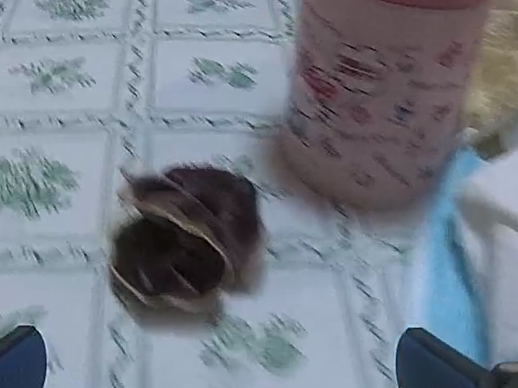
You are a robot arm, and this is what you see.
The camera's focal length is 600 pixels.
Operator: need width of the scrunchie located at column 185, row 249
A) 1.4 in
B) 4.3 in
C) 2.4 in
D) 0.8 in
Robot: C
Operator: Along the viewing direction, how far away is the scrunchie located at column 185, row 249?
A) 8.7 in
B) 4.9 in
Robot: A
